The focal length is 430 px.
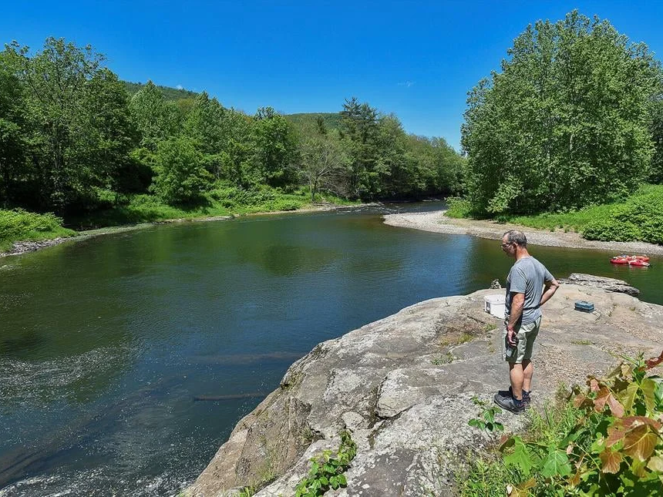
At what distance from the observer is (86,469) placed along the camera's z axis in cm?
756

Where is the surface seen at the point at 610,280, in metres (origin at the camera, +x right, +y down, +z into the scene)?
(11.20, 1.27, 16.96)

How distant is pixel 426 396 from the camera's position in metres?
6.19

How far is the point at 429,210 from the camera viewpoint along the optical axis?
57517 mm

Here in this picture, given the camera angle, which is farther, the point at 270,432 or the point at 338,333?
the point at 338,333

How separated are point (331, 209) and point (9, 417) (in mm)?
54149

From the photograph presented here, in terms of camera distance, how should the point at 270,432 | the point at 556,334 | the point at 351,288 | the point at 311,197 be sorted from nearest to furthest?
the point at 270,432, the point at 556,334, the point at 351,288, the point at 311,197

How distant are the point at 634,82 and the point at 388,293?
32.4 meters

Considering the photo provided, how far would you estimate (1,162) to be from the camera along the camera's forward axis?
3479 centimetres

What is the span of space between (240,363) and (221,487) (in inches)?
221

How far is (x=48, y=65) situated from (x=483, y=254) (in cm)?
4120

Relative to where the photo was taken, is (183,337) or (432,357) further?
(183,337)

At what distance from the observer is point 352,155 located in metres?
72.1

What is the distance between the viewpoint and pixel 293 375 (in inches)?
351

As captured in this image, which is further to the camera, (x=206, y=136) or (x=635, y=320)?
(x=206, y=136)

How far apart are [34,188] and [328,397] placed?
4182cm

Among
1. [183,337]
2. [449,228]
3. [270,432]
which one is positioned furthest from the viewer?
[449,228]

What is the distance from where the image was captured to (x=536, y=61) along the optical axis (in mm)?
36622

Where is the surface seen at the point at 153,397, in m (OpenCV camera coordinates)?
(-4.11, 3.45, 10.02)

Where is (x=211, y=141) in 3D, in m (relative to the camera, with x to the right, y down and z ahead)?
(-19.41, -17.37, 69.98)

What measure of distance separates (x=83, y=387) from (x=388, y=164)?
68.2 m

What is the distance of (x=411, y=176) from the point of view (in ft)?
255

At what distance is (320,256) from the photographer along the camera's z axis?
1054 inches
